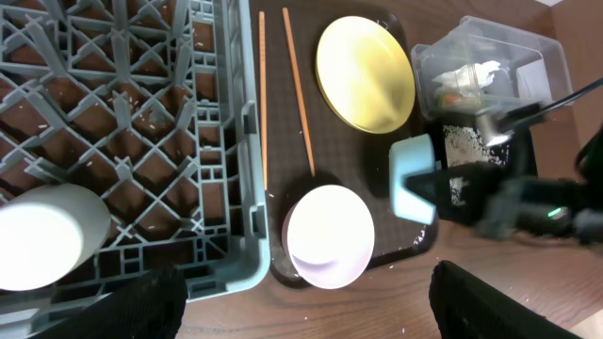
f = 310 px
Q1. To get to the chopstick near (306,137), does the yellow plate near (363,65) need to travel up or down in the frame?
A1. Down

Q2. would sliding the yellow plate near (363,65) to the right take it further from the gripper? Answer yes or no.
A2. Yes

Q3. Does a 70 cm forward stroke of the gripper carry the fingertips past the chopstick near (306,137)? Answer yes or no.
A3. Yes

